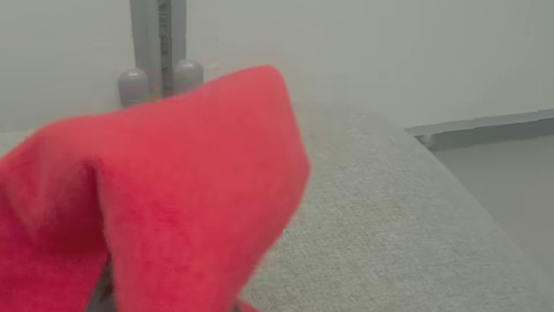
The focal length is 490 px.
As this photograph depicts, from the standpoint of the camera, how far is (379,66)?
0.721 meters

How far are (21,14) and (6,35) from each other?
0.106 ft

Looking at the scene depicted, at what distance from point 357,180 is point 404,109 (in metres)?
0.475

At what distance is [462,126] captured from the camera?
2.765ft

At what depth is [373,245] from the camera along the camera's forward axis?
0.300 metres

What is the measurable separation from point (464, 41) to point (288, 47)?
0.241 metres

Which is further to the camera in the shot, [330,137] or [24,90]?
[24,90]

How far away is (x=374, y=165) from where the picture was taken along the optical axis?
1.163 ft

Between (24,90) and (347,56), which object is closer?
(24,90)

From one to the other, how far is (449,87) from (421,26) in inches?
4.91

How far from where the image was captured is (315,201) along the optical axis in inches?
12.58

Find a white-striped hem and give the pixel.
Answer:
(155, 202)

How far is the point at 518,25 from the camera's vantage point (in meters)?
0.735

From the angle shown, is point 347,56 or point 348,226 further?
point 347,56

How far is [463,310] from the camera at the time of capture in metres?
0.276

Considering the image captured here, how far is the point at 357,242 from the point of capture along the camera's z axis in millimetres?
301

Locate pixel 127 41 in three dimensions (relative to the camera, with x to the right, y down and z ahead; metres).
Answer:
(-0.178, -0.139, 0.574)

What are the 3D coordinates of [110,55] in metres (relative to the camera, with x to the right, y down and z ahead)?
(-0.201, -0.123, 0.577)
